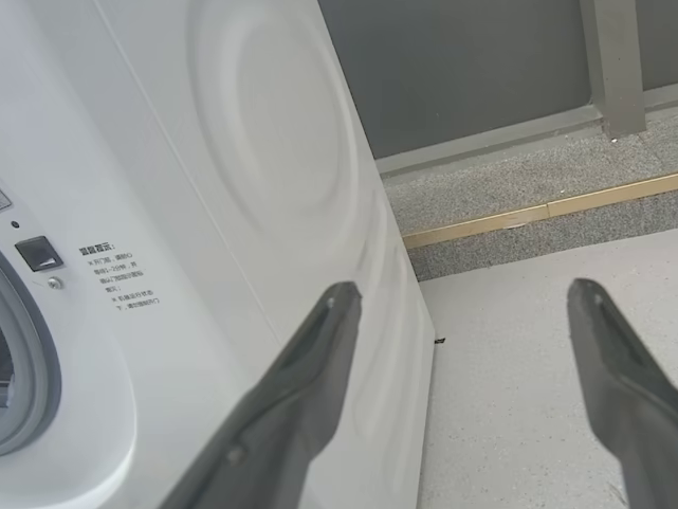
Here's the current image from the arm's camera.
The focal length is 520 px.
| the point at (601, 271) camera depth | 88 centimeters |
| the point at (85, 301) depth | 40 centimeters |
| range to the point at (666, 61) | 99 centimeters |
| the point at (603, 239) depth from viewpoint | 94 centimeters |
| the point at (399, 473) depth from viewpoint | 61 centimeters |
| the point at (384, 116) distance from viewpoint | 119 centimeters |
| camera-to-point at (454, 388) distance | 79 centimeters |
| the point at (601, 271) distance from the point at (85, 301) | 80 centimeters |
